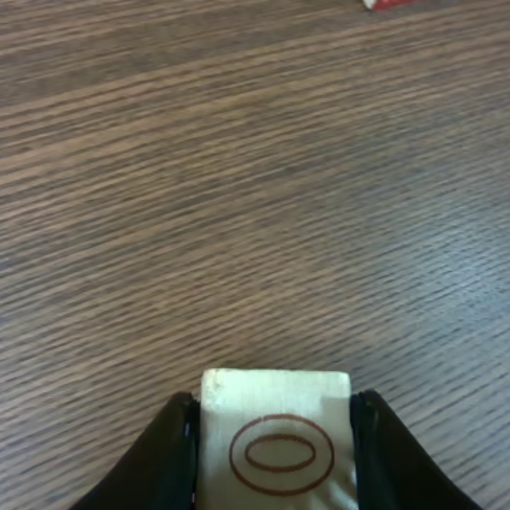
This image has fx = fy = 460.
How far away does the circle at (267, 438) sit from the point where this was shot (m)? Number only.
0.087
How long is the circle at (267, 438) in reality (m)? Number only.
0.014
